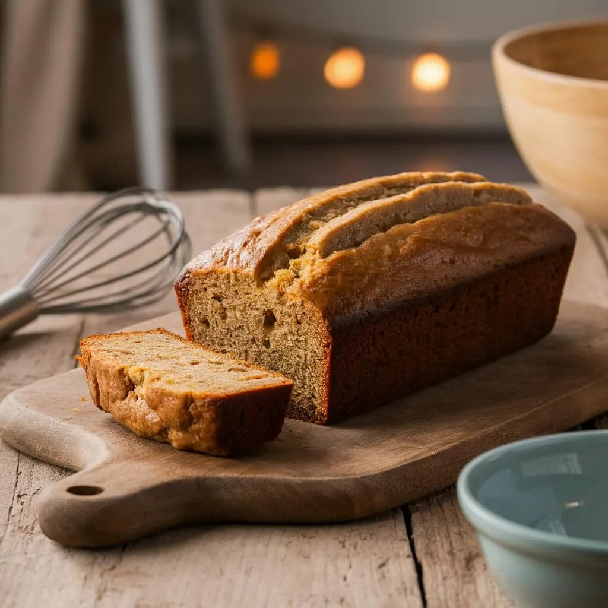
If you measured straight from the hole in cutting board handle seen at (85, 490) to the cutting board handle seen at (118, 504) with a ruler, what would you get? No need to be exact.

approx. 2 cm

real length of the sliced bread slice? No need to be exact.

approx. 10 cm

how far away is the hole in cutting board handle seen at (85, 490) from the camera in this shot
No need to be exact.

approx. 71 cm

